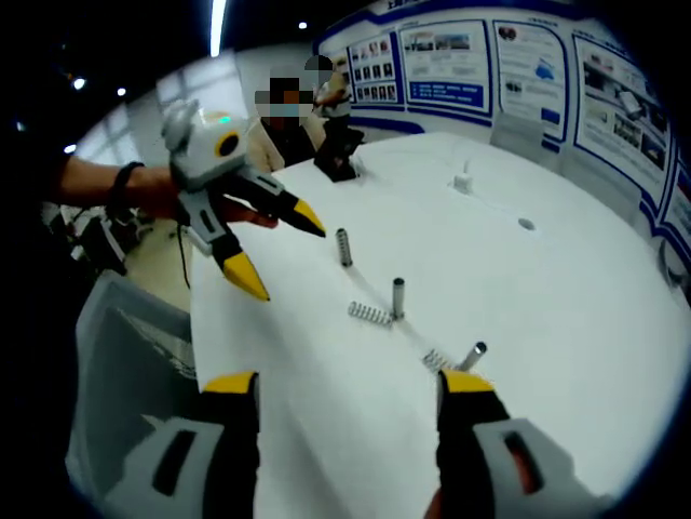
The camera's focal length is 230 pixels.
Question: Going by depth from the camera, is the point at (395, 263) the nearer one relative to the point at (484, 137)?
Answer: yes

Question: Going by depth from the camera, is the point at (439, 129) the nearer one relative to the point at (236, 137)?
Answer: no

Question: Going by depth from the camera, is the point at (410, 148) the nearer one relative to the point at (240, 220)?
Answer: no

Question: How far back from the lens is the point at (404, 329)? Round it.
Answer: 0.24 metres

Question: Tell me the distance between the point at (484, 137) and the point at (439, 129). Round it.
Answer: 0.59 metres

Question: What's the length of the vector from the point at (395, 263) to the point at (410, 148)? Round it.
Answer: 0.62 metres

